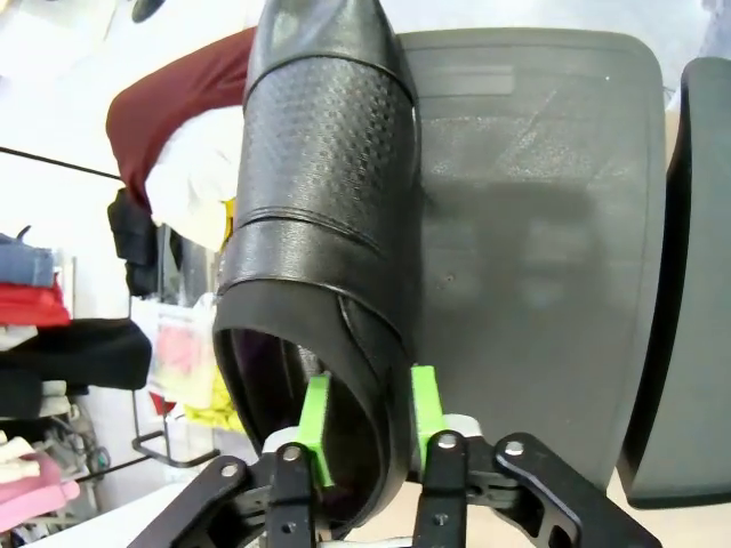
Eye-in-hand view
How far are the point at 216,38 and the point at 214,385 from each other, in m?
1.52
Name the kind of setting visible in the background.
A cluttered room with clothes
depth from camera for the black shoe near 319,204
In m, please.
0.14
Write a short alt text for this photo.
A gripper with green fingertips at the opening of a black shoe, next to a dark grey panel.
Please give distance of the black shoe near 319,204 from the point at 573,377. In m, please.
0.15
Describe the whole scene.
A gripper with bright green fingertips has one finger inside the opening of a black, leather-like shoe and the other outside it. The shoe lies beside a flat dark grey panel with rounded corners, with another dark grey object at the right. Piles of colourful clothes and a metal frame are visible on the left.
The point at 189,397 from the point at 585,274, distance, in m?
1.41
